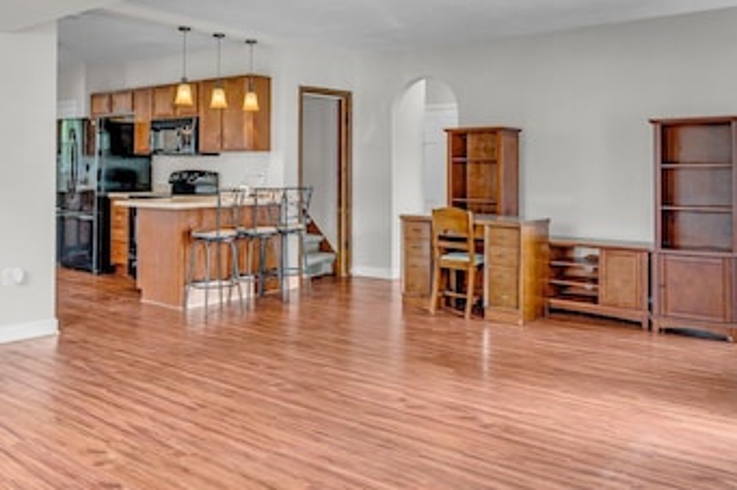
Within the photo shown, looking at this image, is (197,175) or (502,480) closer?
(502,480)

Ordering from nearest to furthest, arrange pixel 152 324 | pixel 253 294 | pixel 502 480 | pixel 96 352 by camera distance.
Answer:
pixel 502 480 → pixel 96 352 → pixel 152 324 → pixel 253 294

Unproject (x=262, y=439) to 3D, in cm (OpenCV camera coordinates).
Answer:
(-47, 83, 317)

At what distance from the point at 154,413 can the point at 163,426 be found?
19 centimetres

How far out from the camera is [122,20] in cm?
583

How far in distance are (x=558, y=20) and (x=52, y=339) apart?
4.67 metres

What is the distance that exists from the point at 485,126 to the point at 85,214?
451 cm

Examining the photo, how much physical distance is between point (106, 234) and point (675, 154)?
574cm

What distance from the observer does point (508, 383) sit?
4.16 meters

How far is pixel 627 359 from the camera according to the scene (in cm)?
479

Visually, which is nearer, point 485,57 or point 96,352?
point 96,352

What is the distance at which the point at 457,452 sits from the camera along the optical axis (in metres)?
3.12

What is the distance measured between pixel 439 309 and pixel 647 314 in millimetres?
1590

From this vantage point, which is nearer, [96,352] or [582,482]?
[582,482]

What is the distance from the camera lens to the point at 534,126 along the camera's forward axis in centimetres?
681

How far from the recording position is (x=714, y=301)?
18.0ft

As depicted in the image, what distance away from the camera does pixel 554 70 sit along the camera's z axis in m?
6.66

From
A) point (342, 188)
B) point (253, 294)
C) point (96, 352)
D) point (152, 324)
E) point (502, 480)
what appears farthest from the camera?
point (342, 188)

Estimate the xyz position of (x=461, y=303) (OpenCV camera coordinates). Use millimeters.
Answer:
(792, 496, 6536)

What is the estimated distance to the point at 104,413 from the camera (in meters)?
3.40

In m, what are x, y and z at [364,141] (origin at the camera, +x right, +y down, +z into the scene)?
(-0.07, -1.15, 7.94)

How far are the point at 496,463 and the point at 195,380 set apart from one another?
5.76ft

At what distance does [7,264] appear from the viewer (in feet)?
15.5
